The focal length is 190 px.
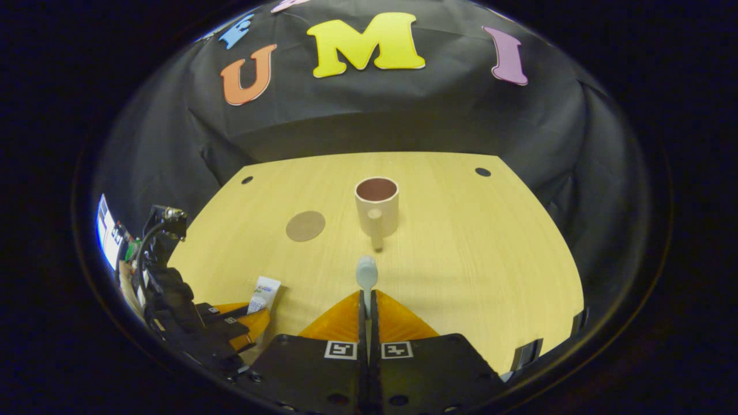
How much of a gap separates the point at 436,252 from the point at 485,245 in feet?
0.357

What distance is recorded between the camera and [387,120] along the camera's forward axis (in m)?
0.520

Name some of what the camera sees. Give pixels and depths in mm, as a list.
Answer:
- toothbrush (366, 276): 138 mm
- cup (377, 206): 305 mm

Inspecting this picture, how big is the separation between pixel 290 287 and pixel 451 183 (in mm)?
487

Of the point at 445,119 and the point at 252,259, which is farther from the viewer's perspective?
the point at 445,119

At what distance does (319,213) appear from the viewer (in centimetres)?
43.9

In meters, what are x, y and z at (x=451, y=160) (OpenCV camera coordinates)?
(0.294, -0.255, 0.574)

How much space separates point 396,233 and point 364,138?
1.386 ft

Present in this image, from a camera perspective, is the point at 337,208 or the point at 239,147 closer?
the point at 337,208

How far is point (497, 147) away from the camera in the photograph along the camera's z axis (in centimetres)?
52.6

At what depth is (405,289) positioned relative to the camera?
0.920 feet

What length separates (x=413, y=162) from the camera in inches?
22.83

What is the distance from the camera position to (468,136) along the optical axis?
0.523m

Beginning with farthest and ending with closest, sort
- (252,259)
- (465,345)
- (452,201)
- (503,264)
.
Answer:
1. (452,201)
2. (252,259)
3. (503,264)
4. (465,345)

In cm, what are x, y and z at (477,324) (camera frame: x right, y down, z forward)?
(16.9, 16.9, 21.4)

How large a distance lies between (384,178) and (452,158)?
15.73 inches

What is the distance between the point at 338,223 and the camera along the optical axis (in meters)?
0.407

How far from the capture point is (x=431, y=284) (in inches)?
11.05
